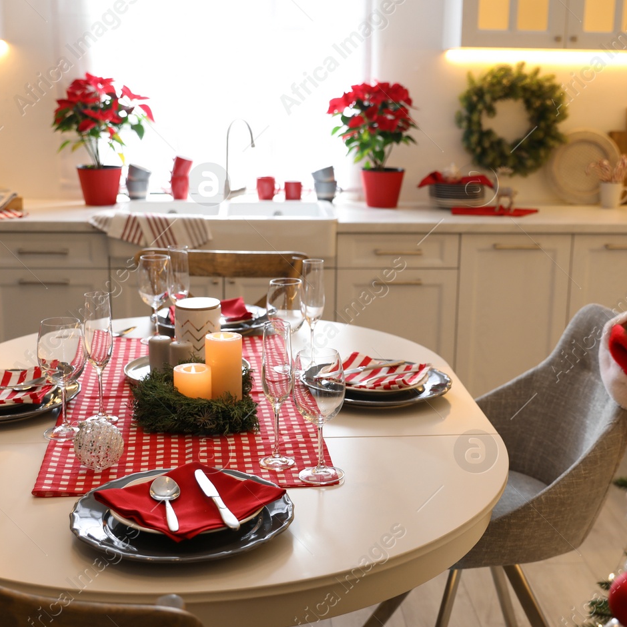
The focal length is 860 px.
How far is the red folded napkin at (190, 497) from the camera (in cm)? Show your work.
Edge pixels: (93, 494), (284, 490)
Physical span ≈ 25.3 cm
Span in the image = √((284 − 93)² + (494 − 490)²) = 191 px
Depth = focal length × physical span ÷ span in the image = 860 × 25.3 ÷ 191 = 113.9 cm
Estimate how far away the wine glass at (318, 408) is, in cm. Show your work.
Edge pixels: (320, 348), (316, 485)
Physical span ≈ 20.9 cm
Span in the image = √((320 − 316)² + (485 − 348)²) = 137 px
Depth = focal length × physical span ÷ span in the image = 860 × 20.9 ÷ 137 = 131.2 cm
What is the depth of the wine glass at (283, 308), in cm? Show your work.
Edge pixels: (291, 277), (291, 331)
Physical span ≈ 11.4 cm
Span in the image = 331 − 277 = 54 px
Depth = focal length × physical span ÷ span in the image = 860 × 11.4 ÷ 54 = 181.6 cm
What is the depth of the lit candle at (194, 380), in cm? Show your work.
Edge pixels: (173, 380), (211, 380)
Physical span ≈ 6.8 cm
Span in the image = 211 − 173 = 38 px
Depth = focal length × physical span ÷ span in the image = 860 × 6.8 ÷ 38 = 153.9 cm
